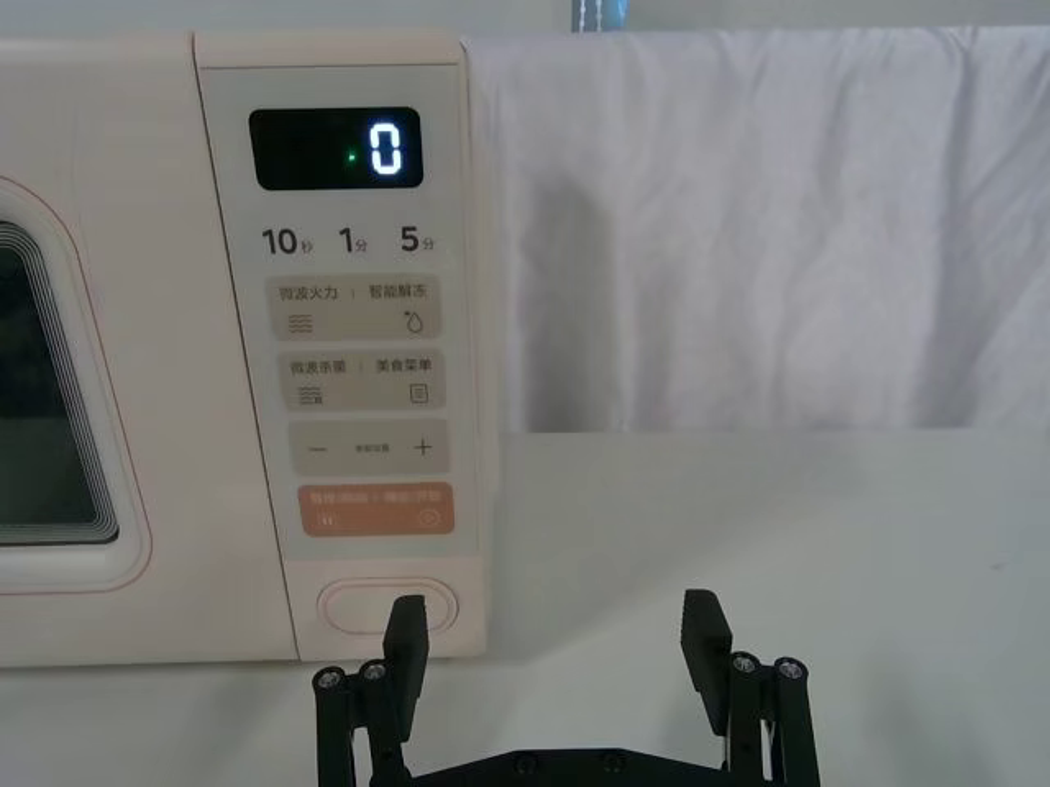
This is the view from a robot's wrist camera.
The display at pixel 355,146: how long? No need to be exact. Answer: Along its longest axis, the display at pixel 355,146 measures 5 centimeters.
With the gripper opened to 6 centimeters, will the display at pixel 355,146 fit between the fingers? Answer: yes
Identify whichever of the orange rectangular button and the display at pixel 355,146 lies farther from the camera. Answer: Comparing how far the orange rectangular button and the display at pixel 355,146 are from the camera, the farther is the orange rectangular button.
